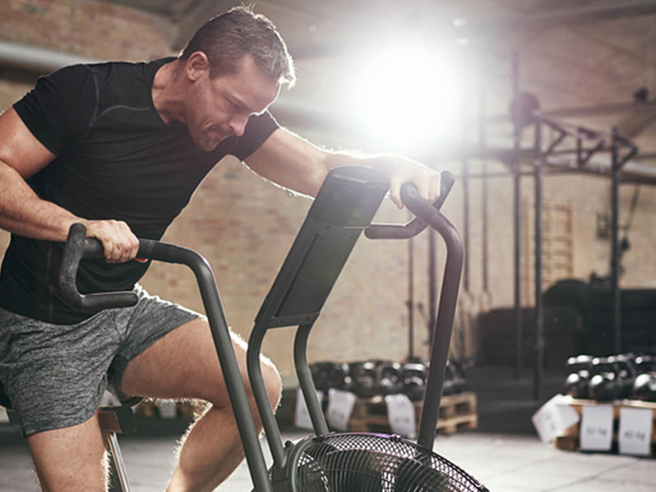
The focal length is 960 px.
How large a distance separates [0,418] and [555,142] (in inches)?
190

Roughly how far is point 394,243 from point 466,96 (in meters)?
1.91

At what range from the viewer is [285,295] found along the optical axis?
5.30 ft

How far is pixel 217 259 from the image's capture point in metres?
8.46

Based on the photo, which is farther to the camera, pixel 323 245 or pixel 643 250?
pixel 643 250

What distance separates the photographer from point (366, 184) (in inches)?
61.8

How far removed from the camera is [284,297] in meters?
1.62

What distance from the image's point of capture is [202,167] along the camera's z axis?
200 cm

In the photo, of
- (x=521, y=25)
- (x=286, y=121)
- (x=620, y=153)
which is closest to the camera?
(x=521, y=25)

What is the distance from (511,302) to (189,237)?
6.11 m

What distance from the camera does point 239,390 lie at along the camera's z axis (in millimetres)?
1574

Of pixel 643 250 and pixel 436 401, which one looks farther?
pixel 643 250

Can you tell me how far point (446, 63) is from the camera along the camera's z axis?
10.2m

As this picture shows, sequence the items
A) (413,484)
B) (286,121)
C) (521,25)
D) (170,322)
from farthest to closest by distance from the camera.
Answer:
(286,121)
(521,25)
(170,322)
(413,484)

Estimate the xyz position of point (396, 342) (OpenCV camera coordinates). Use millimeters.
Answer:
(768, 1078, 10761)

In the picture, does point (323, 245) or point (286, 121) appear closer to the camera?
point (323, 245)

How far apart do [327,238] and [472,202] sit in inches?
422

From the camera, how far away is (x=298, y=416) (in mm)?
6338

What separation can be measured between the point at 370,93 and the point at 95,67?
8.05m

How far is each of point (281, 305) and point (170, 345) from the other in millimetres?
466

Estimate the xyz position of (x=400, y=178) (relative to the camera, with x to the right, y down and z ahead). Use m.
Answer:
(0.14, -0.13, 1.83)

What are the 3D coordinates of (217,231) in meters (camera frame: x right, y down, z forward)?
(-0.98, -0.13, 8.48)

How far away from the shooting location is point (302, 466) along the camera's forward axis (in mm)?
1626
